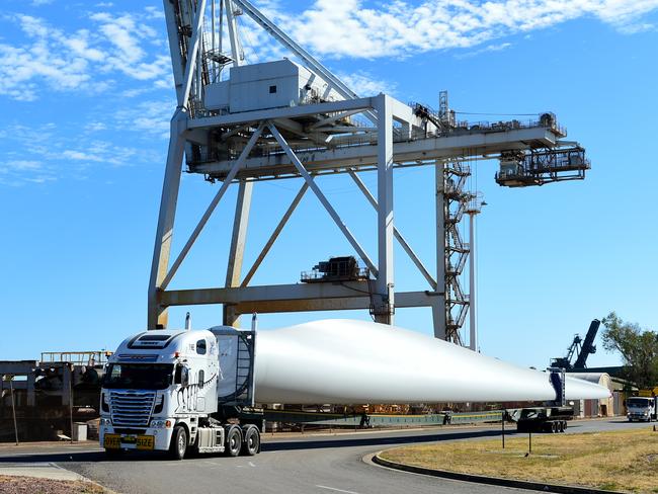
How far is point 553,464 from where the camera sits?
26125mm

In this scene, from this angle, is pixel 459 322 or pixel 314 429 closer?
pixel 314 429

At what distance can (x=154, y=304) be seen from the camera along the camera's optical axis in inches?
2475

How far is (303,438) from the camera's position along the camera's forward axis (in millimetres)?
42156

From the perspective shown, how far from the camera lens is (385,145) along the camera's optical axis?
184 feet

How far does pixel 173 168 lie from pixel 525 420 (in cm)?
2834

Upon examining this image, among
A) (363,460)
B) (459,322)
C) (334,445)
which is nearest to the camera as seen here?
(363,460)

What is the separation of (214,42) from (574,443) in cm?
4135

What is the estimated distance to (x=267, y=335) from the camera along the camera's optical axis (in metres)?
32.2

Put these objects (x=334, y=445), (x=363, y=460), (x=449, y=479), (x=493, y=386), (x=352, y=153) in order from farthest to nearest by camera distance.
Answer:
(x=352, y=153), (x=493, y=386), (x=334, y=445), (x=363, y=460), (x=449, y=479)

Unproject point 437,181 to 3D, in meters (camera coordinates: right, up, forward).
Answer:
(9.00, 5.40, 79.38)

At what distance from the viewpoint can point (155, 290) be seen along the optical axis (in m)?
62.9

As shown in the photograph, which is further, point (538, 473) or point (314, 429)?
point (314, 429)

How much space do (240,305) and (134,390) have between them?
39.5 meters

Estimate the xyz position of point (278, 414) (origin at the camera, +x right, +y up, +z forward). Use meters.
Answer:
(-1.64, -5.47, 31.33)

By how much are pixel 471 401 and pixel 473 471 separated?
788 inches

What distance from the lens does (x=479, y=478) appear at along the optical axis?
872 inches

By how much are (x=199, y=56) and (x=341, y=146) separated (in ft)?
39.9

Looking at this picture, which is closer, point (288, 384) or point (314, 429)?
point (288, 384)

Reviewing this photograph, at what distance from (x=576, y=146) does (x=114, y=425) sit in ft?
133

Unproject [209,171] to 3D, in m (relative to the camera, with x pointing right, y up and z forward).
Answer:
(-8.10, 5.09, 64.81)

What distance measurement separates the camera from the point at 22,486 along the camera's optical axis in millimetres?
17203

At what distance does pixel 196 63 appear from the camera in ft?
219
